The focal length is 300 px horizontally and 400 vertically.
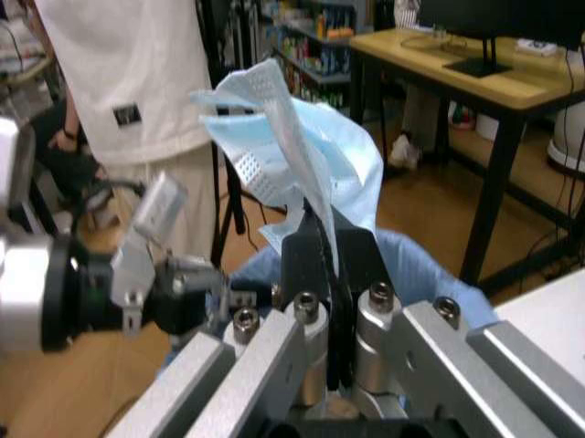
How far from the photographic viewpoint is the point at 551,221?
58.59 inches

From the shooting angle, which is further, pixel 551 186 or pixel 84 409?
pixel 551 186

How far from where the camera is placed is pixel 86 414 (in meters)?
1.147

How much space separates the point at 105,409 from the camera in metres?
1.156

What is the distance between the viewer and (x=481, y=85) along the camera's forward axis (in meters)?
0.969

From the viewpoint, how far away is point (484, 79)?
39.38 inches

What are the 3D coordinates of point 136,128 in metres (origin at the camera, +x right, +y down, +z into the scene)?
(-0.311, -0.140, 0.596)

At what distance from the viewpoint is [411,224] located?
5.704 feet

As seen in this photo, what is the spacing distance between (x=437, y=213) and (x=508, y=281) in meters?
0.515

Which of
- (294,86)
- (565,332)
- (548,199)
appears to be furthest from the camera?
(294,86)

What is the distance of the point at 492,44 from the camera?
42.09 inches

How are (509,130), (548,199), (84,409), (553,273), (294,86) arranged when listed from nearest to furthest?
(509,130), (84,409), (553,273), (548,199), (294,86)

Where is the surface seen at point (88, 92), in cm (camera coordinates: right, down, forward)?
(-40.1, -19.0, 58.1)

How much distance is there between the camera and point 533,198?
155.7cm

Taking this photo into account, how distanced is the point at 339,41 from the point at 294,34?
32.53 inches

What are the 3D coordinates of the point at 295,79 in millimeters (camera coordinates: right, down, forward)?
(58, -1143, 3204)

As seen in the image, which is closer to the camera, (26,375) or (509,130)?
(509,130)

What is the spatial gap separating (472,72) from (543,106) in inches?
9.50

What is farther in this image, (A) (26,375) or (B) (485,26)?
(A) (26,375)

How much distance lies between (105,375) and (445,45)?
6.122 ft

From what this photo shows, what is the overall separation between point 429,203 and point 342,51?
1.305 metres

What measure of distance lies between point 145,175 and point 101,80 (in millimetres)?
158

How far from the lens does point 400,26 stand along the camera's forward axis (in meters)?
1.720
